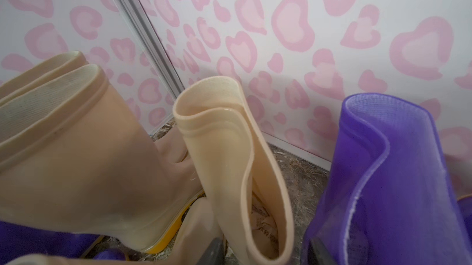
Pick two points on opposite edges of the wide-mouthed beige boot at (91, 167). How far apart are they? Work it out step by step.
Real span: about 16.2 cm
Endpoints: (77, 232), (109, 85)
Span in pixels = sqrt((109 - 77)^2 + (232 - 85)^2) = 150 px
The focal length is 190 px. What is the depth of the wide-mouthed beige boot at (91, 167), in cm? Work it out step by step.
Distance from the camera = focal length * real span / span in pixels = 190 * 16.2 / 150 = 20.5 cm
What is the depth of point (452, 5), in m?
0.18
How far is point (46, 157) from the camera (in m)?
0.17
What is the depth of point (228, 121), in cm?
15.1
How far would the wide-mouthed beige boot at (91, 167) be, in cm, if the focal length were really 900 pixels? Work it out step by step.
Distance from the camera = focal length * real span / span in pixels = 900 * 16.2 / 150 = 97.2 cm
